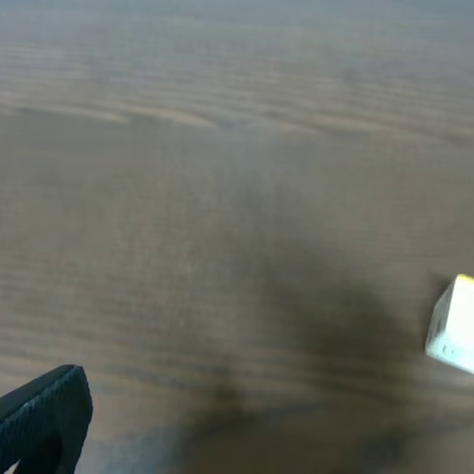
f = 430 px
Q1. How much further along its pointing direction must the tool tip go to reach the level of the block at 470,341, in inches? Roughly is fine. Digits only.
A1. 3

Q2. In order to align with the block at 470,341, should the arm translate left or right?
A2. right

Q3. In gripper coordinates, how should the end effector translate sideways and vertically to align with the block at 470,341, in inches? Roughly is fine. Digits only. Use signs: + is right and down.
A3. [3, 2]

